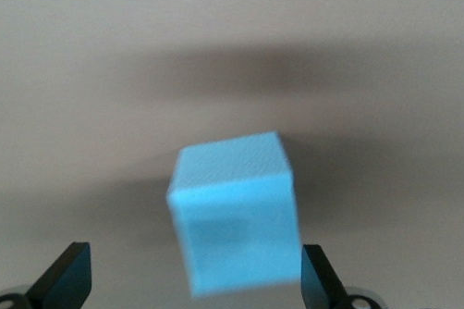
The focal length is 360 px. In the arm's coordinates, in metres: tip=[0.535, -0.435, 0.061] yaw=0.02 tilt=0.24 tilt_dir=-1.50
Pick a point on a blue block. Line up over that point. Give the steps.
Blue block: pixel (236, 214)
Going straight down, the gripper lands at: (198, 243)
Offset right in the image ≈ 0.017 m
Offset up in the image ≈ 0.016 m
Image right, in the arm's axes = (cos(yaw), sin(yaw)) = (cos(0.02), sin(0.02)) = (1.000, 0.020)
Image up, in the arm's axes = (-sin(yaw), cos(yaw)) = (-0.020, 1.000)
Move = offset right × image right + offset up × image up = 0.017 × (1.000, 0.020) + 0.016 × (-0.020, 1.000) = (0.017, 0.016) m
Goal = tip + move = (0.535, -0.435) + (0.017, 0.016) = (0.552, -0.419) m
Distance to move = √(0.017² + 0.016²) = 0.023 m
Lined up to begin with (within 0.02 m)? 0.023 ≥ 0.02, so no
